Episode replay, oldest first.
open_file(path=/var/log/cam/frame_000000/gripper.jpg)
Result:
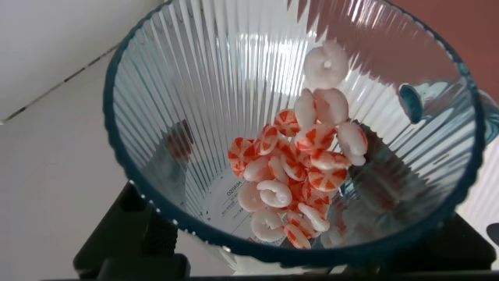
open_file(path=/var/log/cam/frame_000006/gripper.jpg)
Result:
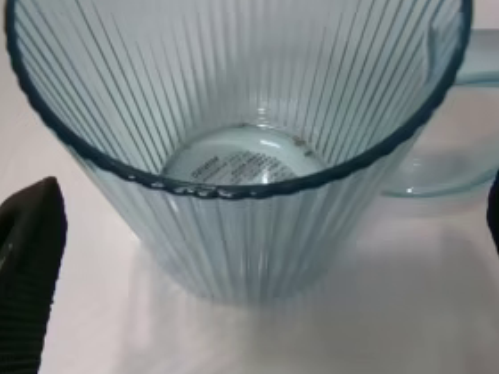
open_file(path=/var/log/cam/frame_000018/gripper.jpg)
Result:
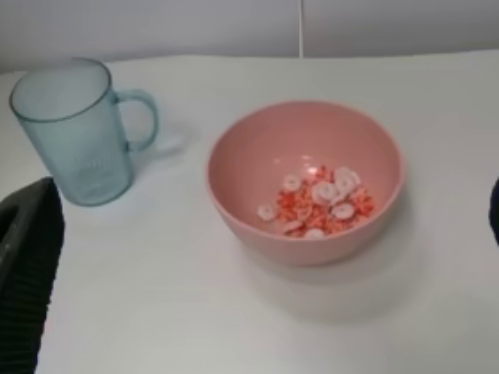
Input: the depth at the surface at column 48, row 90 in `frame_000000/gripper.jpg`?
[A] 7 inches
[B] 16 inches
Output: [B] 16 inches
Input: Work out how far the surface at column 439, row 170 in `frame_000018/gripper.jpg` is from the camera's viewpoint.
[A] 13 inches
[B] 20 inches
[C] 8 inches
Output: [B] 20 inches
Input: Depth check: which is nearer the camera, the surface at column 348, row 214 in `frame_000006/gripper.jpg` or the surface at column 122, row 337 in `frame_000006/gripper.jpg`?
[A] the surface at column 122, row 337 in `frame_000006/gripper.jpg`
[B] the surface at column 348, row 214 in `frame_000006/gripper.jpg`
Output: [B] the surface at column 348, row 214 in `frame_000006/gripper.jpg`
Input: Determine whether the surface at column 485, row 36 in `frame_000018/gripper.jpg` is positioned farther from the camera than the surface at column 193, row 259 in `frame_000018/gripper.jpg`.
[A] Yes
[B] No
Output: [A] Yes
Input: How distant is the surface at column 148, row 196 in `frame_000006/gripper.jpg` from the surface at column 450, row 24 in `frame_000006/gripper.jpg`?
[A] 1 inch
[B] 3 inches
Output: [B] 3 inches
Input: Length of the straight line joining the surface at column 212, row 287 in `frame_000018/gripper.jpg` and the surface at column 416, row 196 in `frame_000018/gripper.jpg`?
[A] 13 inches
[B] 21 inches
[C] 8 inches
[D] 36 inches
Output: [C] 8 inches
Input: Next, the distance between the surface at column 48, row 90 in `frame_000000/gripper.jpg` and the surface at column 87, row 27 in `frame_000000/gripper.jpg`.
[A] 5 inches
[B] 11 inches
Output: [A] 5 inches
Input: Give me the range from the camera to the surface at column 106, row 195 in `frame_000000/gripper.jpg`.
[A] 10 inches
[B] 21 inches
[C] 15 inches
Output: [C] 15 inches
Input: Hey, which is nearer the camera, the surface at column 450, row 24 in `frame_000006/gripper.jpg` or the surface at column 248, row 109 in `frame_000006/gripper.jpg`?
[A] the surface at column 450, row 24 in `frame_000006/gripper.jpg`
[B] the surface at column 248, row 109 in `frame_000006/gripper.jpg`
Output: [A] the surface at column 450, row 24 in `frame_000006/gripper.jpg`
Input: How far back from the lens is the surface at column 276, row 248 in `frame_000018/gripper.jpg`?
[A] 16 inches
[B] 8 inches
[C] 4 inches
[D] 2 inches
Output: [A] 16 inches
